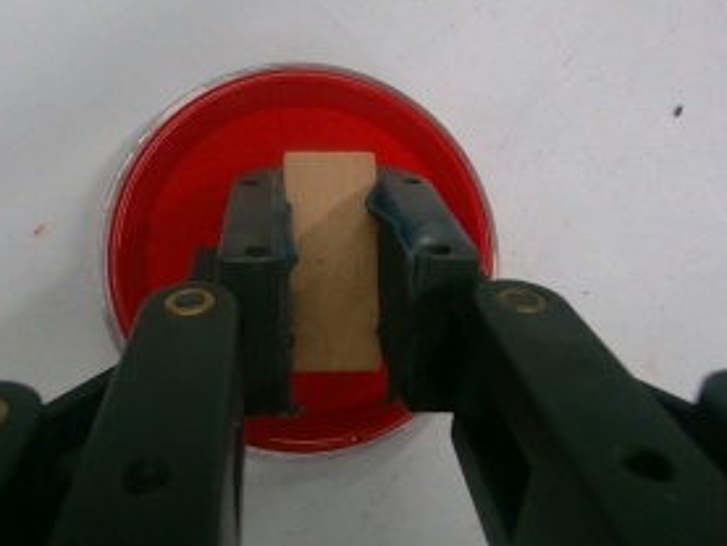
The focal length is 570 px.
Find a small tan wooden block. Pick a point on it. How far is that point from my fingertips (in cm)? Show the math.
Where the fingertips would meet: at (322, 230), depth ≈ 10.8 cm
Small tan wooden block: at (329, 177), depth ≈ 10.3 cm
Forward = object depth - fingertip depth = 10.3 - 10.8 = -0.5 cm
Right of the fingertips ≈ 0.1 cm
Down from the fingertips ≈ -0.9 cm
Distance = √(forward² + right² + down²) = √((-0.5)² + 0.1² + (-0.9)²) = 1.0 cm
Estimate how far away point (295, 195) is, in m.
0.102
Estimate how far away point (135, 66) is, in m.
0.129
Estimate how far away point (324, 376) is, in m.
0.106
